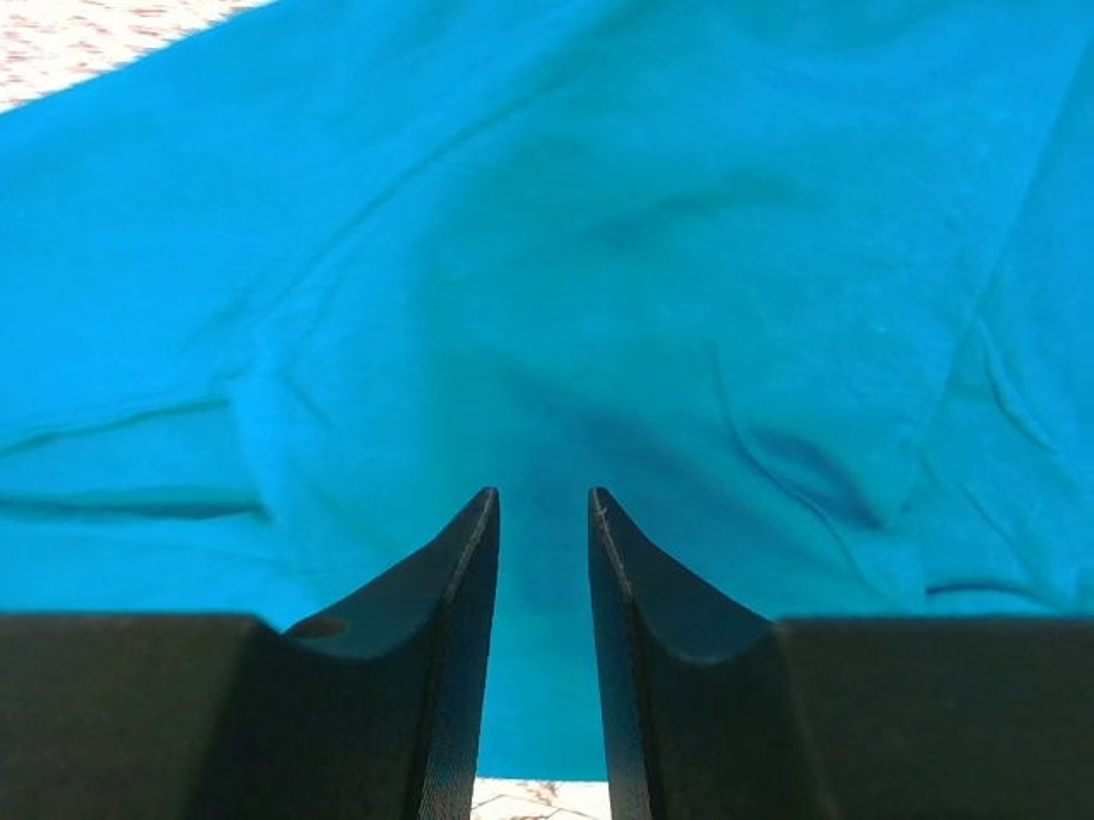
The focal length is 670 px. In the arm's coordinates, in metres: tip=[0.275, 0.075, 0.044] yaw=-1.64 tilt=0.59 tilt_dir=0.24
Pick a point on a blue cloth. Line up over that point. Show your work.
Blue cloth: at (354, 263)
Going straight down, the gripper lands at: (567, 452)
Offset right in the picture ≈ -0.056 m
Offset up in the picture ≈ 0.048 m
Picture right, in the arm's axes = (cos(yaw), sin(yaw)) = (cos(-1.64), sin(-1.64)) = (-0.069, -0.998)
Picture up, in the arm's axes = (-sin(yaw), cos(yaw)) = (0.998, -0.069)
Move = offset right · picture right + offset up · picture up = -0.056 · (-0.069, -0.998) + 0.048 · (0.998, -0.069) = (0.052, 0.053) m
Target = tip + move = (0.275, 0.075) + (0.052, 0.053) = (0.327, 0.128) m
Length of the move = √(0.052² + 0.053²) = 0.074 m
Lined up before the move (within 0.02 m)? 0.074 ≥ 0.02, so no
